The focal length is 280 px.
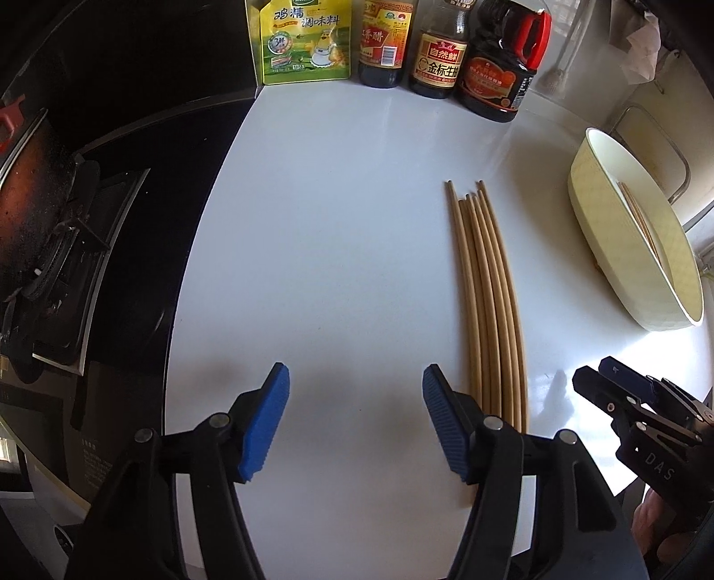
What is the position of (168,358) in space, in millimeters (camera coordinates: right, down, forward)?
(-132, 42, 156)

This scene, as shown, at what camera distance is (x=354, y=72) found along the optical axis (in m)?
0.306

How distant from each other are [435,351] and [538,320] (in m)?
0.097

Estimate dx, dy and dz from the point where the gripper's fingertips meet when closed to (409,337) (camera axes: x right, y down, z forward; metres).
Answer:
(0.035, -0.009, 0.043)

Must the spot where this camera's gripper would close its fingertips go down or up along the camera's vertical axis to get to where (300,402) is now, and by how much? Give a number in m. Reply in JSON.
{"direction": "down", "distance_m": 0.028}

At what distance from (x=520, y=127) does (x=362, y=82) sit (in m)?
0.245

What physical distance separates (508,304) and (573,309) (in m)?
0.085

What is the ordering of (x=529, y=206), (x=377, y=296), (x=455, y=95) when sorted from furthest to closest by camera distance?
1. (x=455, y=95)
2. (x=529, y=206)
3. (x=377, y=296)

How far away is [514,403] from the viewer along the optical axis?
0.505 ft

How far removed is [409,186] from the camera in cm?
22.2

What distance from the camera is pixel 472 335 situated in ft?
0.568

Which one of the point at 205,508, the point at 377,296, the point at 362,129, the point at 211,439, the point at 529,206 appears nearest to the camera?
the point at 205,508

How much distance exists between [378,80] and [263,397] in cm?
38.8

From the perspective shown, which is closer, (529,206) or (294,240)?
(294,240)

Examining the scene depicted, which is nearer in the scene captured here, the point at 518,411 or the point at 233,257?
the point at 518,411

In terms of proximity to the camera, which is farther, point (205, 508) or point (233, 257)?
point (233, 257)

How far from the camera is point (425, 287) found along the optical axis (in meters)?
0.187

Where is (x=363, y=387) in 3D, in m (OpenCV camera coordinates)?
(0.005, 0.054, 0.160)

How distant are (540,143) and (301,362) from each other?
42.8cm

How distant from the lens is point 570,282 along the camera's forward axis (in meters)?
0.201

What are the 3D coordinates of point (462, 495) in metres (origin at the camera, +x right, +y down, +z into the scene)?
(0.069, 0.129, 0.135)

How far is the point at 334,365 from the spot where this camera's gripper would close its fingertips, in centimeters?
3.6

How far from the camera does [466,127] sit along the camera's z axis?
0.275 m

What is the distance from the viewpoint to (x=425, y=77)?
0.268 metres

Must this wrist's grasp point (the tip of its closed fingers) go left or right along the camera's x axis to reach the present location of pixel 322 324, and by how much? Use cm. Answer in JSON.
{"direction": "left", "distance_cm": 2.1}

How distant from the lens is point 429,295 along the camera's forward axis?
185 millimetres

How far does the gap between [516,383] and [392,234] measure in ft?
0.465
